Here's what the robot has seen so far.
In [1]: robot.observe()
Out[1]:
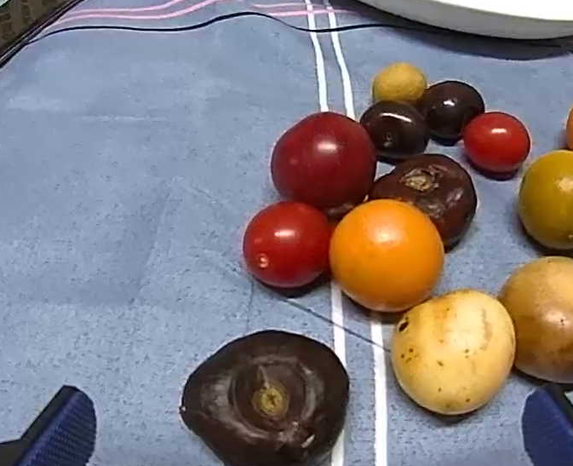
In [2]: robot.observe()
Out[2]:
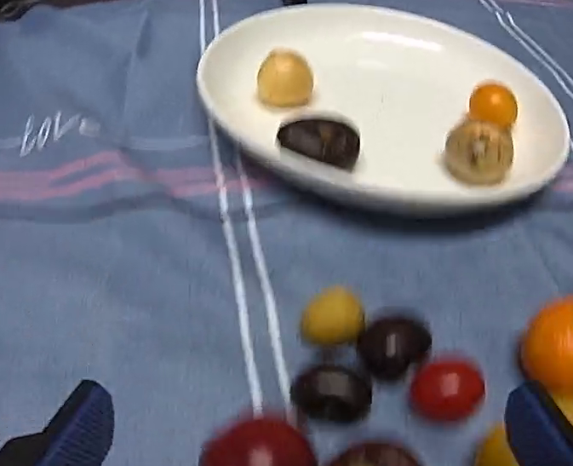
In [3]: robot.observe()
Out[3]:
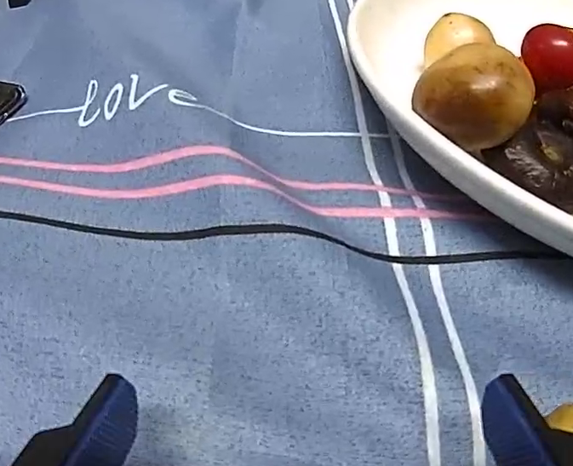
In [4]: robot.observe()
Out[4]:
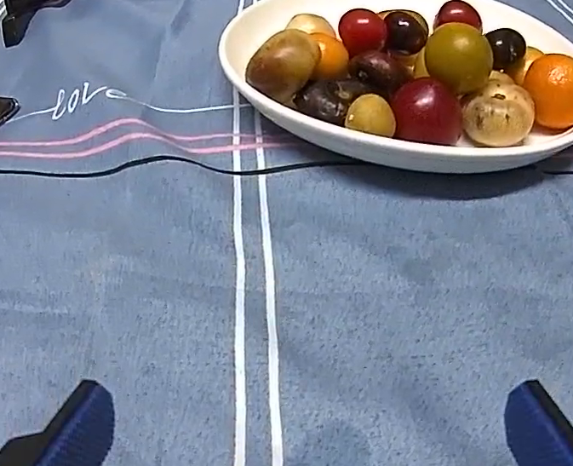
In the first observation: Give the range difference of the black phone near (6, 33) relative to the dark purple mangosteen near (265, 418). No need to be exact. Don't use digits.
One hundred ninety-one millimetres
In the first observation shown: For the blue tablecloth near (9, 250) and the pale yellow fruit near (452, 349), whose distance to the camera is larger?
The blue tablecloth
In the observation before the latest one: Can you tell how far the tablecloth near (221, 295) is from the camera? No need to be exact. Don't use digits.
One hundred sixty-six millimetres
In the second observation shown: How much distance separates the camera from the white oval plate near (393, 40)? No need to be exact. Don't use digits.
Four hundred seventeen millimetres
